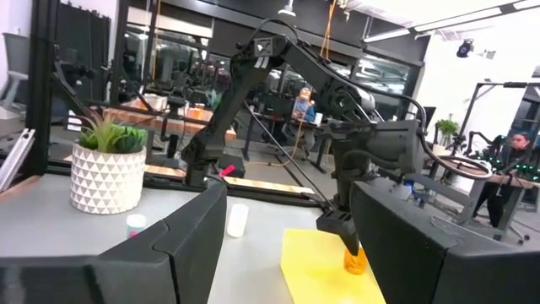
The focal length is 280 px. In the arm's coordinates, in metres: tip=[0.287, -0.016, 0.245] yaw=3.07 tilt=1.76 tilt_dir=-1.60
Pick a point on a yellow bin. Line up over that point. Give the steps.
Yellow bin: at (321, 283)
Spot straight below the gripper: below the picture
Error right in the picture ~ 0.143 m
Error up in the picture ~ 0.320 m
Picture right, in the arm's axes = (cos(yaw), sin(yaw)) = (cos(3.07), sin(3.07)) = (-0.997, 0.072)
Picture up, in the arm's axes = (-sin(yaw), cos(yaw)) = (-0.072, -0.997)
Move = error right * picture right + error up * picture up = 0.143 * (-0.997, 0.072) + 0.320 * (-0.072, -0.997) = (-0.166, -0.309) m
New position = tip + move = (0.287, -0.016) + (-0.166, -0.309) = (0.121, -0.325) m
Length of the move = sqrt((-0.166)**2 + (-0.309)**2) = 0.351 m
Already lined up (within 0.02 m)? 0.351 >= 0.02, so no
